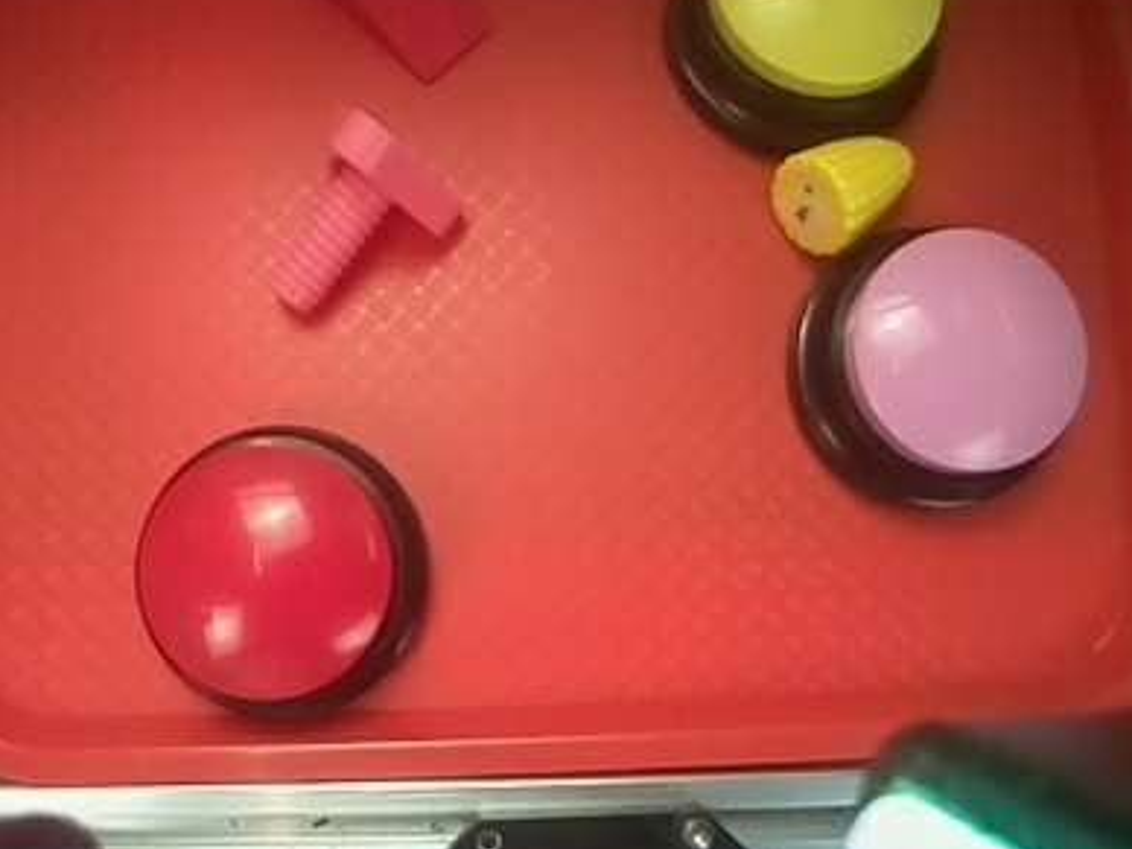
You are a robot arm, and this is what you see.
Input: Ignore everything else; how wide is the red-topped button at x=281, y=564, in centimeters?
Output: 7.9 cm
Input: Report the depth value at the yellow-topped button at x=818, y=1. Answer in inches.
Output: 11.0 in
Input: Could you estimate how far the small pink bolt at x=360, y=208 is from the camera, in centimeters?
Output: 28.5 cm
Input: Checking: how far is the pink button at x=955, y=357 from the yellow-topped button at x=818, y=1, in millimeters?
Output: 114 mm
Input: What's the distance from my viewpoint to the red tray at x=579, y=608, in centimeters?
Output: 29.4 cm
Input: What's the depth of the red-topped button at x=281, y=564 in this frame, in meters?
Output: 0.257 m
